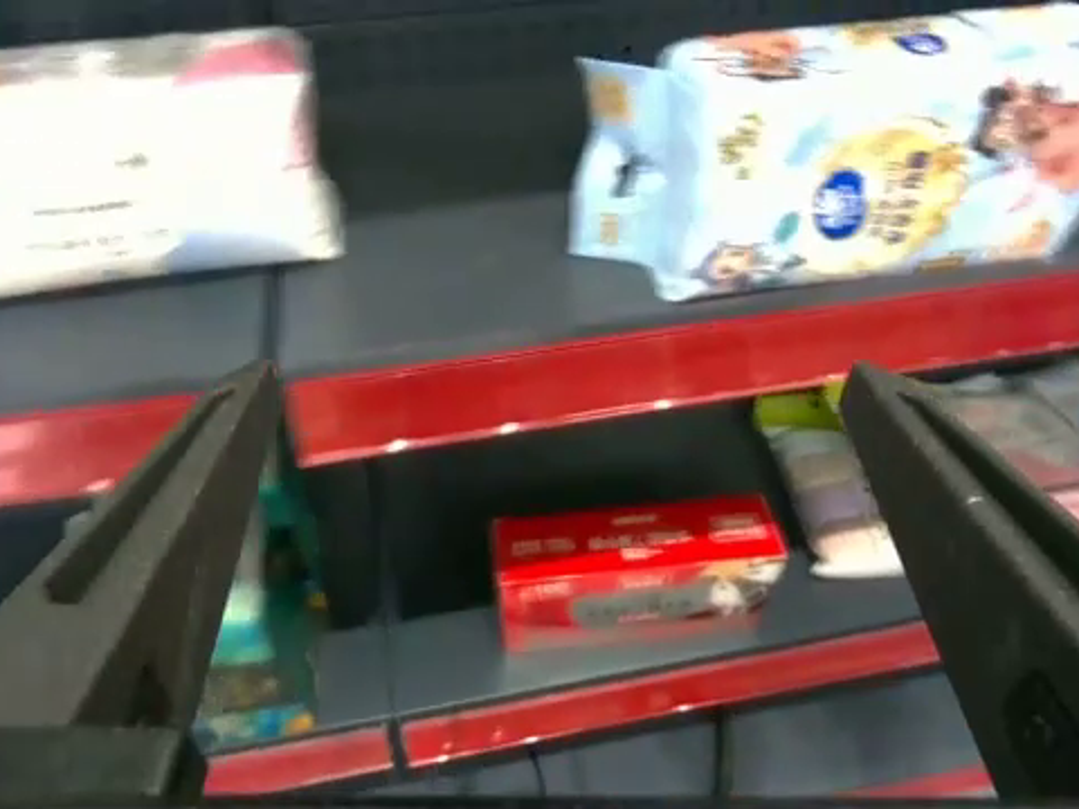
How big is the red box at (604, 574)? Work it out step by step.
Physical size ≈ 23.5 cm
Endpoints: (498, 585), (784, 558)
Size in the image = √((784 − 498)² + (585 − 558)²) = 287 px
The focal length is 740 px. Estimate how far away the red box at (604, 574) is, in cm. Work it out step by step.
Distance from the camera = focal length × physical size / size in the image = 740 × 23.5 / 287 = 60.6 cm
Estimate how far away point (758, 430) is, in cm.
82.5
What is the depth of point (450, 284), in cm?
37.6
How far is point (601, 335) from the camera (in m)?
0.350
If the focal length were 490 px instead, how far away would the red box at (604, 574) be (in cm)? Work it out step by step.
Distance from the camera = focal length × physical size / size in the image = 490 × 23.5 / 287 = 40.1 cm
